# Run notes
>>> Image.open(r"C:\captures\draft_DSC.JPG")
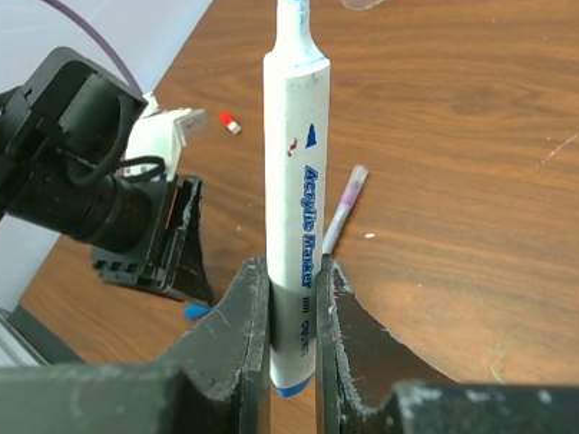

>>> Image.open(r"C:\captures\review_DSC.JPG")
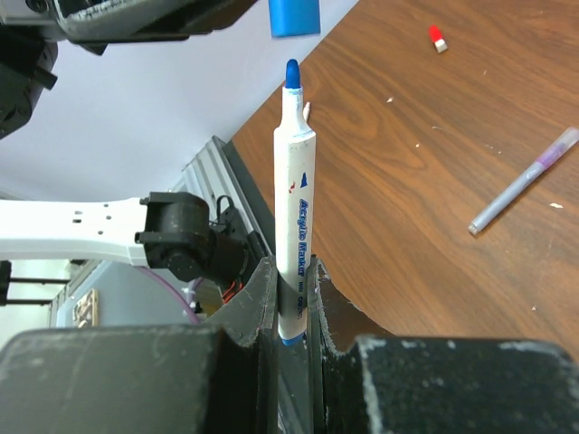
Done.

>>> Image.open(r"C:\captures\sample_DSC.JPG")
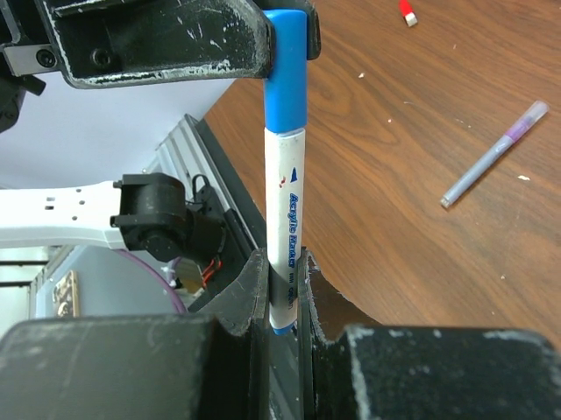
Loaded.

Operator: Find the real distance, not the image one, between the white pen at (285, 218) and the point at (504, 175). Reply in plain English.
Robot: Close to 27.2 centimeters.
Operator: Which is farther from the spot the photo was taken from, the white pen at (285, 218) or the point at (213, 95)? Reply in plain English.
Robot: The farther one is the point at (213, 95).
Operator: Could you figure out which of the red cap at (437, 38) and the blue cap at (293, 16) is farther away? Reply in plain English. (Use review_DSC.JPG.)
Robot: The red cap is the more distant one.
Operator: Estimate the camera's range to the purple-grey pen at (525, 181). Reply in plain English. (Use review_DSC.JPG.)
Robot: 30.5 centimeters from the camera.
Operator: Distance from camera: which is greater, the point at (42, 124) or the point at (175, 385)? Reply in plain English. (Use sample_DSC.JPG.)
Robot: The point at (42, 124) is more distant.
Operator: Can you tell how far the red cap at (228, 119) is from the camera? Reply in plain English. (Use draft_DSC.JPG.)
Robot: 65.0 centimeters, roughly.
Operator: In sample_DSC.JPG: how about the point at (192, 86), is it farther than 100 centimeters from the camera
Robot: Nope
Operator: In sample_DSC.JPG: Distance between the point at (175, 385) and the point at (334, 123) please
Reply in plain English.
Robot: 43.4 centimeters or so.
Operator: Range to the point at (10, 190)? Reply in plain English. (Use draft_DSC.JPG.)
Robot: Maybe 37.0 centimeters.
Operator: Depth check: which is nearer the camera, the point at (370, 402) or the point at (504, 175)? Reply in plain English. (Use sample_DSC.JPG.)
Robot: That would be the point at (370, 402).
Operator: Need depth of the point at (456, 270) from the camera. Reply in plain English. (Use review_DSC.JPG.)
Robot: Estimated at 32.1 centimeters.
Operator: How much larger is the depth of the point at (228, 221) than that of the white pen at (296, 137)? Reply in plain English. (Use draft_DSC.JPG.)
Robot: Around 47.4 centimeters, I think.
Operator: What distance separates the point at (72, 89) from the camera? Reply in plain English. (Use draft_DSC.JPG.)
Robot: It's 36.8 centimeters away.
